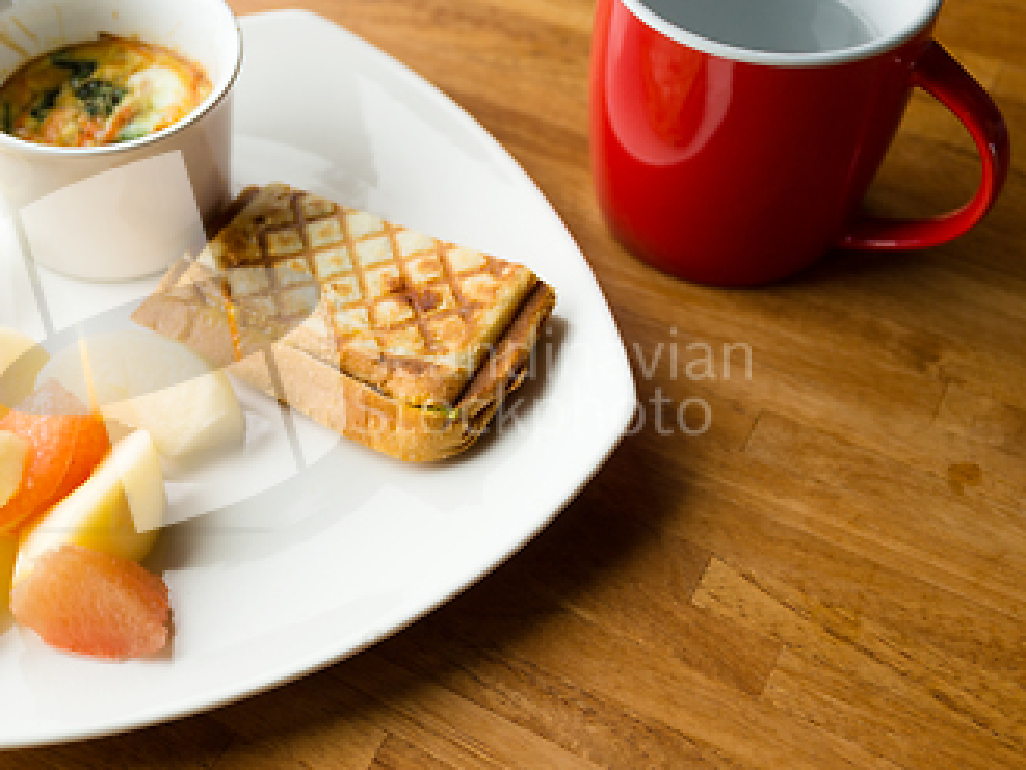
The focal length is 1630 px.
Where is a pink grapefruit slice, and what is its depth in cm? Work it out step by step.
Pixel: (95, 603)
Edge pixels: (17, 584), (166, 621)
Apparent size = √((166 − 17)² + (621 − 584)²) = 154 px
True size ≈ 3.9 cm
Distance from the camera = focal length × true size ÷ apparent size = 1630 × 3.9 ÷ 154 = 41.3 cm
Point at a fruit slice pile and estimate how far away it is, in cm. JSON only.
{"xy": [7, 497], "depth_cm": 42.6}
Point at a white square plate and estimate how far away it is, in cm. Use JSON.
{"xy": [216, 565], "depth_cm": 44.0}
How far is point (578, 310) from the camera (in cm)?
48.3
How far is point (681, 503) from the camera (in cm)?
46.6
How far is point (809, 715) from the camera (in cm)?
42.4
